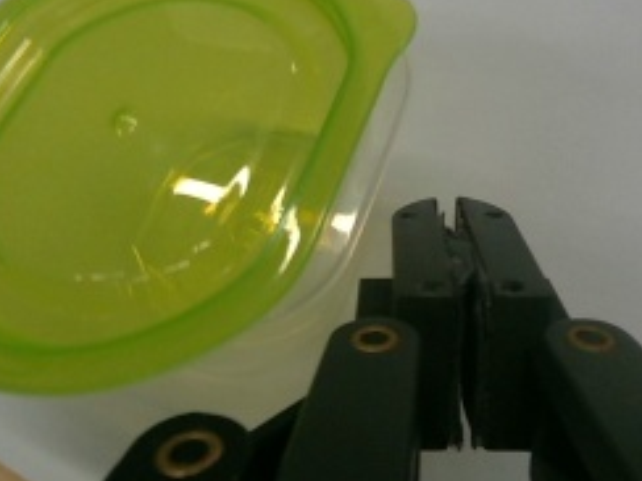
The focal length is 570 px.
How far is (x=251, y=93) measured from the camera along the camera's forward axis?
0.583 ft

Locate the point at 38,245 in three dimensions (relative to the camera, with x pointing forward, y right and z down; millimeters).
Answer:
(182, -83, 1)

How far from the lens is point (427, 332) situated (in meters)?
0.077

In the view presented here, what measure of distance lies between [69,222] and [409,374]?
0.148 metres

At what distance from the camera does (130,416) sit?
0.534 feet

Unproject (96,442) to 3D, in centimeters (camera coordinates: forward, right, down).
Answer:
(16.7, -6.0, 5.5)

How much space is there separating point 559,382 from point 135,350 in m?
0.108

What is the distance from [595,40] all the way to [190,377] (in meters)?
0.150

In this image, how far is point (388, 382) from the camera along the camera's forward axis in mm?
63

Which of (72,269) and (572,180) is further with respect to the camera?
(72,269)

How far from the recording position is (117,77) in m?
0.199

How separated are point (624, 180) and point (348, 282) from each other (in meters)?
0.078

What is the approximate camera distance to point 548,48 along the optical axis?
16.4 cm

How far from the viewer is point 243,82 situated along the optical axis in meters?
0.180

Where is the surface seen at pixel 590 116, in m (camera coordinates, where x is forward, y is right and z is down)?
(0.151, 0.076, -0.035)

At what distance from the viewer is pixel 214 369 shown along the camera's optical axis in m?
0.154

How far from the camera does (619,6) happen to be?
0.161m

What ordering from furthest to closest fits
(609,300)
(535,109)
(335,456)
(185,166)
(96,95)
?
(96,95)
(185,166)
(535,109)
(609,300)
(335,456)

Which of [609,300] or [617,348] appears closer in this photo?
[617,348]

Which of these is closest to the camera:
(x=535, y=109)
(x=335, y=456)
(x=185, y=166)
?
(x=335, y=456)

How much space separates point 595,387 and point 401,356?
0.072ft

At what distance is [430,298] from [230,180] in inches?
4.17

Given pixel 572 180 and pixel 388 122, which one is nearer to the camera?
pixel 572 180
